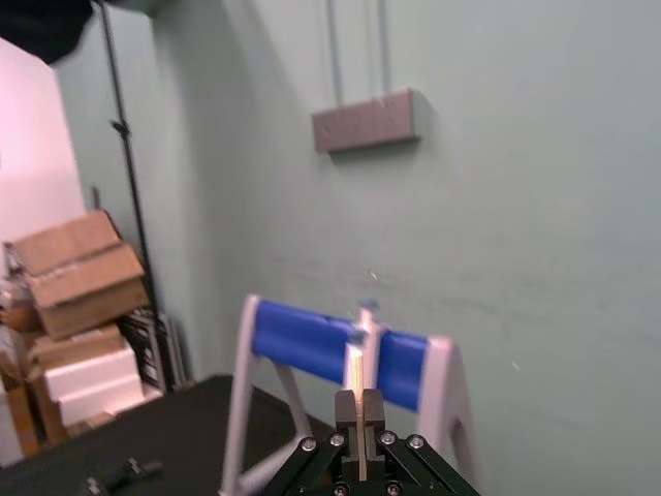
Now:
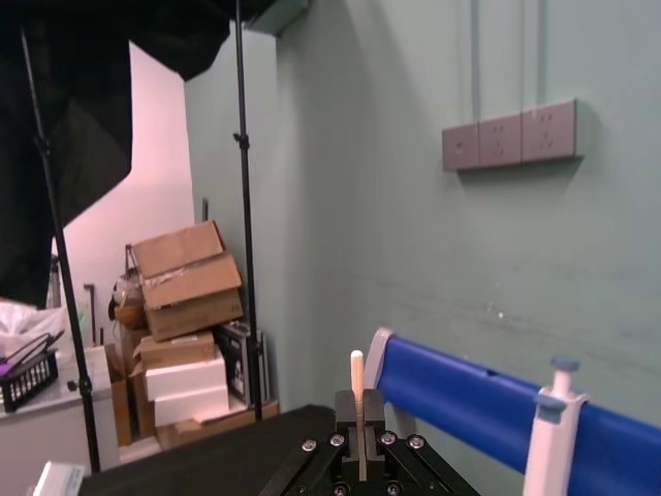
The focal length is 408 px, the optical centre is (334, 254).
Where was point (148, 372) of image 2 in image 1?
[48, 373]
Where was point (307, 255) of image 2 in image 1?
[205, 238]
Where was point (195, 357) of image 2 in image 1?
[100, 350]
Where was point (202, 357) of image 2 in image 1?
[108, 349]
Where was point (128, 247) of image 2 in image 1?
[7, 245]
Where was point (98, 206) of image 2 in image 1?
out of view
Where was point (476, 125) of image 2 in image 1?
[338, 111]
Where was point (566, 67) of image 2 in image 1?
[403, 61]
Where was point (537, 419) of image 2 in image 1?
[348, 345]
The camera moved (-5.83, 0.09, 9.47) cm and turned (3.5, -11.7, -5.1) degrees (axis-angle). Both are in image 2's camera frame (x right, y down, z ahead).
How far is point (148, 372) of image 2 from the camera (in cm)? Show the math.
Match in image 1: (48, 373)
Lens distortion: small
Without the rotation = (48, 373) rotated by (-3.5, 11.7, 5.1) degrees = (145, 365)
Shift in y = 365 - 372 = -7 px, too small to triangulate
Estimated depth ≈ 161.7 cm
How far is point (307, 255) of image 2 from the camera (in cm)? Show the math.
Match in image 1: (205, 238)
Lens distortion: small
Without the rotation = (205, 238) rotated by (-3.5, 11.7, 5.1) degrees = (293, 256)
Shift in x = 293 - 307 = -14 px
Pixels from centre = 293 - 334 = -41 px
Depth = (focal length * move right - pixels from centre * move ahead) / shift = (408 * (-5.83) - (-41) * 9.47) / (-14) = (-2378.64 - (-388.27)) / (-14) = -1990.37 / (-14) = 142.2 cm
